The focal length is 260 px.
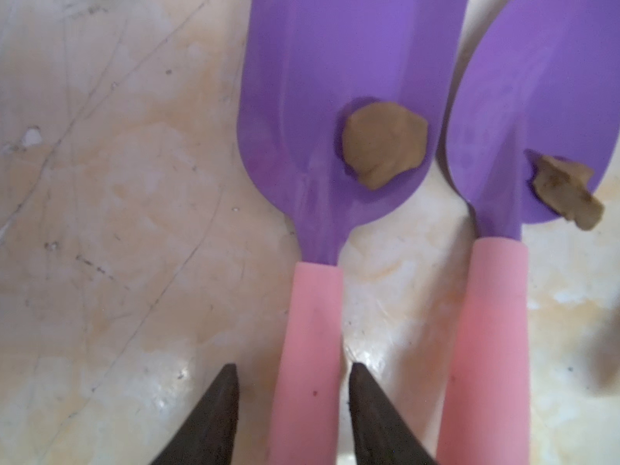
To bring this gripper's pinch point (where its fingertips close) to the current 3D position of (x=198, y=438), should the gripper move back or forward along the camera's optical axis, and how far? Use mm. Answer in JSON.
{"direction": "back", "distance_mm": 34}

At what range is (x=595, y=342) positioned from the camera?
0.128m

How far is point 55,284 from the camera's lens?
8.7cm

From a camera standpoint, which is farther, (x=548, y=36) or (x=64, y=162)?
(x=548, y=36)

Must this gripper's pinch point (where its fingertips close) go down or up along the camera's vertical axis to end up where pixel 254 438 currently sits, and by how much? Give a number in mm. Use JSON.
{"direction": "down", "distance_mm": 26}

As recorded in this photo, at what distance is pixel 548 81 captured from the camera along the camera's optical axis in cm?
11.2

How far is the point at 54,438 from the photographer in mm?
88

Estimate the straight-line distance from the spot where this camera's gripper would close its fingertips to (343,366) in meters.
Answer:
0.023

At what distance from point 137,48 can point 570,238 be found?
0.193 meters

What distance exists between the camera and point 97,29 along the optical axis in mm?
87

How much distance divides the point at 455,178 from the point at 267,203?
0.076m

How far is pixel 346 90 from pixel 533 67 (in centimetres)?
7.8

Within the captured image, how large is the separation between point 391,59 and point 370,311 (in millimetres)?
90

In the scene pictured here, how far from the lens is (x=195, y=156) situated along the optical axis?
0.094 metres

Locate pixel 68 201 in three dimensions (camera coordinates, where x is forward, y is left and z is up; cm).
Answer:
(8.7, 8.6, 1.0)

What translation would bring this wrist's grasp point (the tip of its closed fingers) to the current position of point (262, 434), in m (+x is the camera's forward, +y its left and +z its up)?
(0.006, 0.012, -0.024)

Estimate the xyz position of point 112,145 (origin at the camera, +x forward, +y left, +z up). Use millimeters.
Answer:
(89, 71, 29)

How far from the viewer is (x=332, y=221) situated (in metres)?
0.096

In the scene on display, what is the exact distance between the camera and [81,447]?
9.0 centimetres

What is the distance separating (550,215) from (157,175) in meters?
0.159

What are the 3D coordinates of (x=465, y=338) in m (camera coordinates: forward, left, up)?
(0.099, -0.056, -0.036)

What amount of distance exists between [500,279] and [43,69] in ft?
0.578

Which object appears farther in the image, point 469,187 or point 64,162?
point 469,187

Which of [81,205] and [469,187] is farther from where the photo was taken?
[469,187]

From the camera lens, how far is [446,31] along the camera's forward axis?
3.72 inches
